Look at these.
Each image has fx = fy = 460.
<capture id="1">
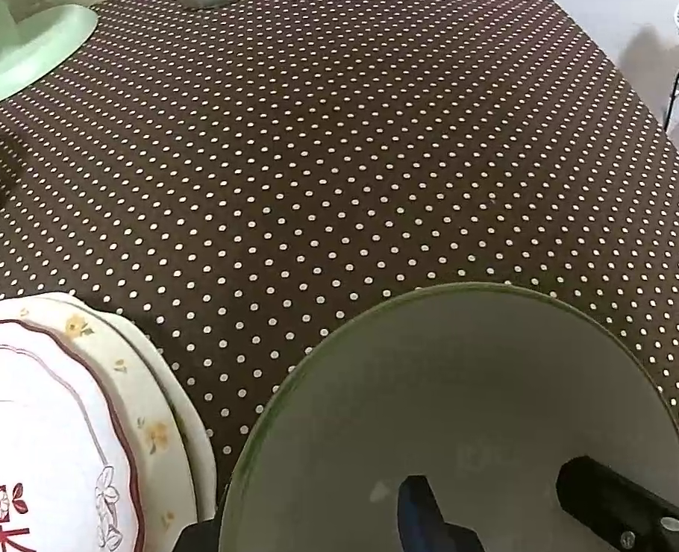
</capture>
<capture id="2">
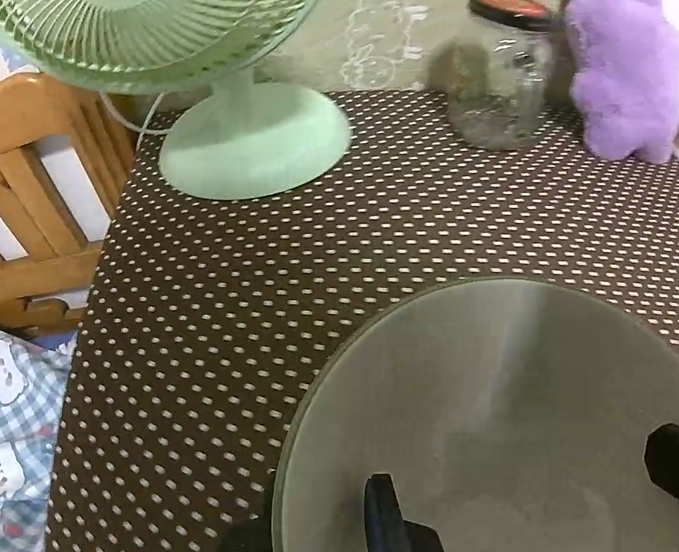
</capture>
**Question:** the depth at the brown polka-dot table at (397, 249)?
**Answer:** About 31.6 centimeters

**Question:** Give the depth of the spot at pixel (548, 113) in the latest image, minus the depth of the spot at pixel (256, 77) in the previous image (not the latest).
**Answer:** 13.5 centimeters

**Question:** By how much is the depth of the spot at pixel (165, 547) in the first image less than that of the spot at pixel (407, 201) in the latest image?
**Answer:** 22.0 centimeters

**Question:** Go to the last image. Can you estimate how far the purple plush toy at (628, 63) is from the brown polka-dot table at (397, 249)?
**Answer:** About 30.0 centimeters

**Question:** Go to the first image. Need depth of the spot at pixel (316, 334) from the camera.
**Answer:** About 21.3 centimeters

